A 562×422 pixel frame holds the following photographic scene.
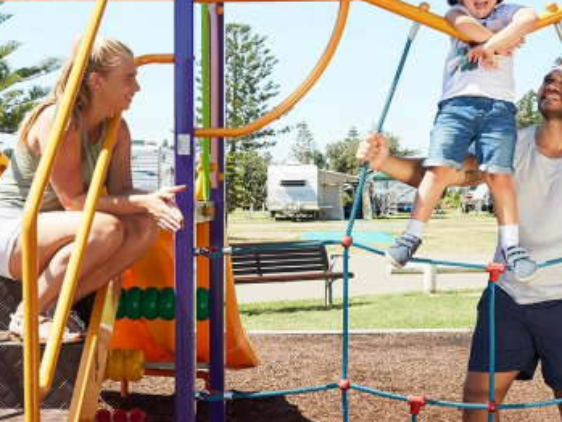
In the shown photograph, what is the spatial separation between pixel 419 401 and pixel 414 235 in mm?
571

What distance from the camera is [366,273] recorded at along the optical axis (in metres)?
14.8

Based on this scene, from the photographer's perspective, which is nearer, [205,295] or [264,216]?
[205,295]

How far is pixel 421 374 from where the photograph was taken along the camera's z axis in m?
6.14

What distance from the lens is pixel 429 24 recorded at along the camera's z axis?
3.08 metres

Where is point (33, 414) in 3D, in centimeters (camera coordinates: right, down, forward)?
(-61, 50, 220)

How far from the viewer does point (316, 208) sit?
46.4 metres

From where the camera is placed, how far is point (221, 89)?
4439mm

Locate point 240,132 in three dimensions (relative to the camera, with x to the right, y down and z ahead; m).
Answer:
(-0.14, -0.27, 3.08)

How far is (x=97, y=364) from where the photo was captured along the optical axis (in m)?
3.19

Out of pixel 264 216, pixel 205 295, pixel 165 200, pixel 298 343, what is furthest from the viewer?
pixel 264 216

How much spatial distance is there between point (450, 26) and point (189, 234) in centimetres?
114

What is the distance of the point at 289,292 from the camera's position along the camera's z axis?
40.2 ft

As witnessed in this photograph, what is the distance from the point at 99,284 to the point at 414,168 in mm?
1233

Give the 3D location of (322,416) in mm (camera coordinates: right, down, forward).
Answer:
(247, 1209, 5238)

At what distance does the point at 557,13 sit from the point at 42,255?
197 cm

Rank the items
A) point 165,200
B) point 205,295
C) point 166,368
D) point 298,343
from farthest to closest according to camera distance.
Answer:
point 298,343
point 166,368
point 205,295
point 165,200

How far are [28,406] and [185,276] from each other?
3.11 ft

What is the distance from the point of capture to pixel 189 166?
10.0 ft

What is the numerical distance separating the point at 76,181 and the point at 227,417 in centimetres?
263

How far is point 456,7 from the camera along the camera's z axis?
10.3ft

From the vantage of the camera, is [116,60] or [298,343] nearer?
[116,60]

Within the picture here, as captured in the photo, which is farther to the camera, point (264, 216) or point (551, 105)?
point (264, 216)
